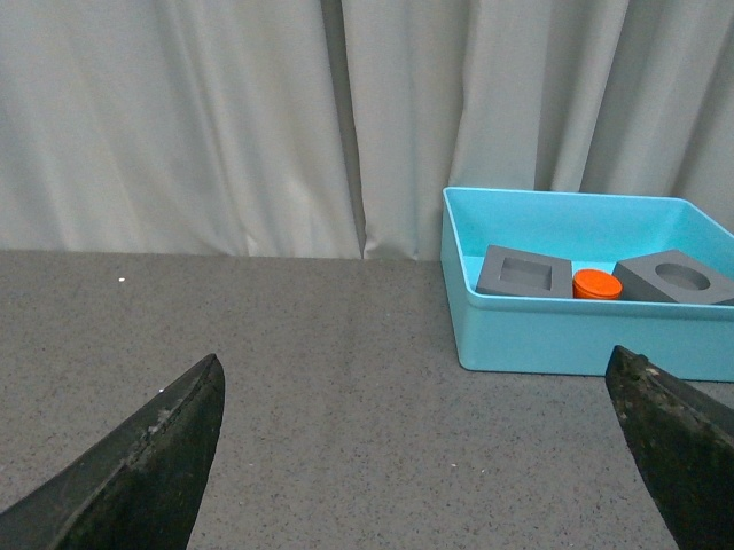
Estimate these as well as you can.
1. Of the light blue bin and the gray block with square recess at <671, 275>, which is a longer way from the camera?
The gray block with square recess
